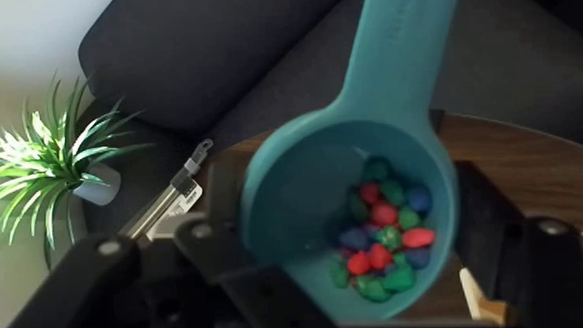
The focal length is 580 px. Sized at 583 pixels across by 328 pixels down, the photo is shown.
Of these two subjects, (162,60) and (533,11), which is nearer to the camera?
(533,11)

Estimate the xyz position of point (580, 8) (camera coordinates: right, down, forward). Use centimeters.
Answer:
(78.0, -42.7, 163.2)

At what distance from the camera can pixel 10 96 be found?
1.923 metres

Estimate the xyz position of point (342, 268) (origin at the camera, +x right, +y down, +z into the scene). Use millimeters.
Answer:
(14, 29, 167)

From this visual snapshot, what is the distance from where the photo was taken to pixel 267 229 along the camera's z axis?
16.0 cm

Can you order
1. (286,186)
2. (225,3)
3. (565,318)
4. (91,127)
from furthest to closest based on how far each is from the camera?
1. (225,3)
2. (91,127)
3. (286,186)
4. (565,318)

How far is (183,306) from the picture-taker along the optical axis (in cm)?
11.7

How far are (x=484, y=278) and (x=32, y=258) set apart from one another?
1378mm

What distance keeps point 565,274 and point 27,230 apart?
1449 millimetres

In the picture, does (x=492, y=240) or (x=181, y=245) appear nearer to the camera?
(x=181, y=245)

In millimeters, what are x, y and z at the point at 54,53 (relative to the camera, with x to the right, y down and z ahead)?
(-800, -373, 1879)

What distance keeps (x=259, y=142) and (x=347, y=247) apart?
388 millimetres

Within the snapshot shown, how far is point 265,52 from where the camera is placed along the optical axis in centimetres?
167.8

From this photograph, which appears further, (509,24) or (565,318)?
(509,24)

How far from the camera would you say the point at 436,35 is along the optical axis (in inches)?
5.93

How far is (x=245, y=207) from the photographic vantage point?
0.151m

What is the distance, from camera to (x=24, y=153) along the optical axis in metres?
1.390

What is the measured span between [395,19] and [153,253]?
84mm

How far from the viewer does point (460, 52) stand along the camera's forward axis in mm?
1299

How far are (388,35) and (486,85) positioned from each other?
1143mm

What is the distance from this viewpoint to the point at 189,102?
66.97 inches

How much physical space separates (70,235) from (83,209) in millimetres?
172

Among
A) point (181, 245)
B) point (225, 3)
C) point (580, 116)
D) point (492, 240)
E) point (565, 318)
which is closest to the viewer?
point (565, 318)
